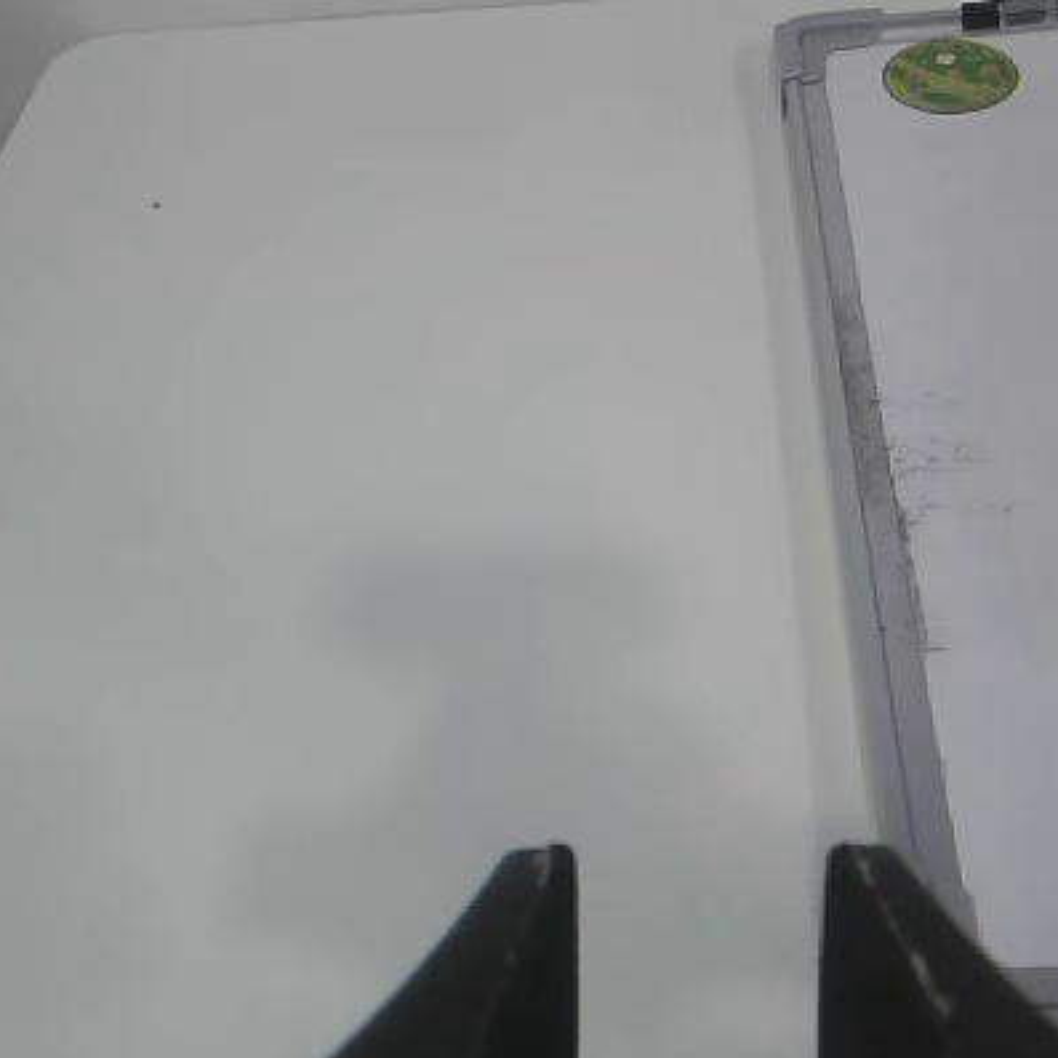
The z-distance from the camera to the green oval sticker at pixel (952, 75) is 541 mm.
